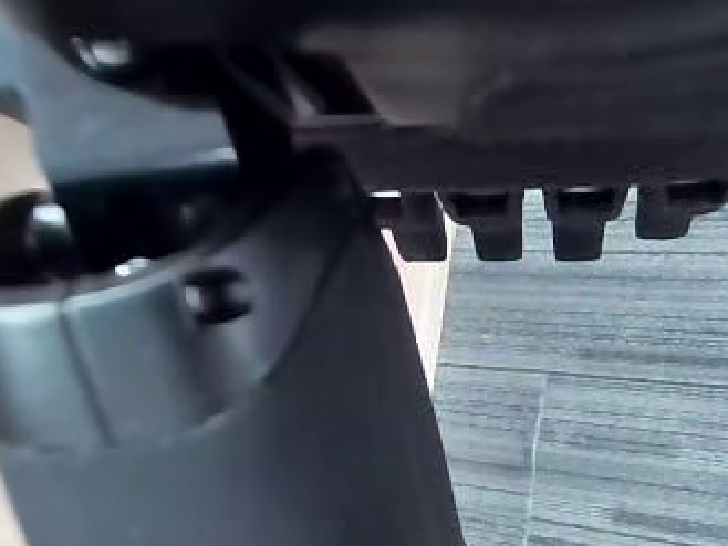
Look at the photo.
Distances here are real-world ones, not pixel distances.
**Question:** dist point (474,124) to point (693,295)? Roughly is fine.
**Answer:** Approximately 55cm.

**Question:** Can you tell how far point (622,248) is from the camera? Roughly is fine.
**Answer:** Approximately 58cm.

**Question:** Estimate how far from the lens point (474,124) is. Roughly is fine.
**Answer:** Approximately 6cm.

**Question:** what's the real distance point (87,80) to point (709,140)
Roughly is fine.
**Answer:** Approximately 6cm.

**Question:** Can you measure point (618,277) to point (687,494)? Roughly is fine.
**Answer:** Approximately 20cm.

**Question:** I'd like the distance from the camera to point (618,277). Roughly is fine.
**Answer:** Approximately 58cm.

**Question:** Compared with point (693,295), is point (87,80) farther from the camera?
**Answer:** No.

